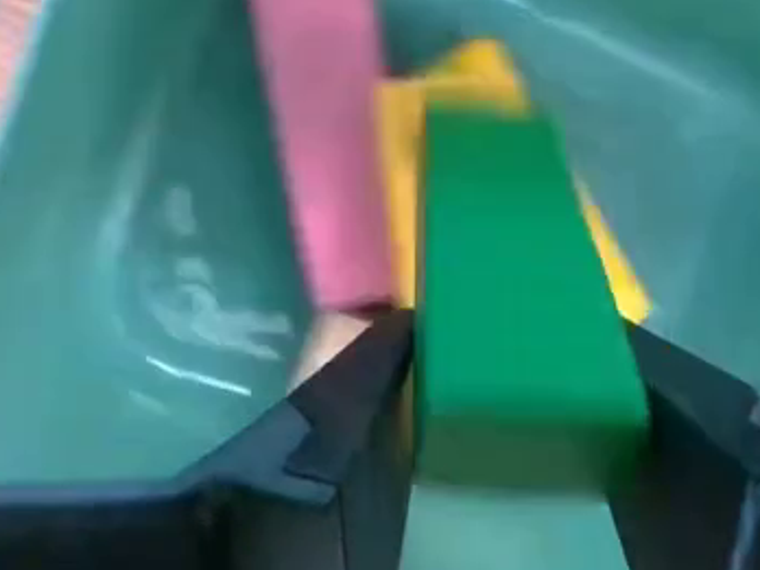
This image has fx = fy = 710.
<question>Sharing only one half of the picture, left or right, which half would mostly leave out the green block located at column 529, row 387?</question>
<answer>left</answer>
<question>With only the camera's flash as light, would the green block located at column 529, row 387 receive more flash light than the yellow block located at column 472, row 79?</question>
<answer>yes</answer>
